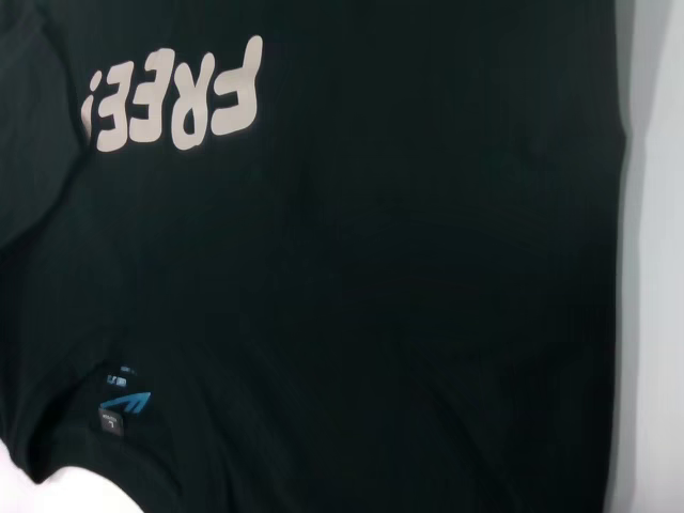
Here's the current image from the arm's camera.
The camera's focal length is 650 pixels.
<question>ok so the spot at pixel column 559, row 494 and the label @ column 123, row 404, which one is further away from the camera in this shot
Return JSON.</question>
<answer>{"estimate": "label @ column 123, row 404"}</answer>
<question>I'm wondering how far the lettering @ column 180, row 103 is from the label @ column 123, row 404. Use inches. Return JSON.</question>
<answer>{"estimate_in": 6.5}</answer>
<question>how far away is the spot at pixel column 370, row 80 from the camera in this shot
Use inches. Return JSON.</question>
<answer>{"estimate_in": 10.5}</answer>
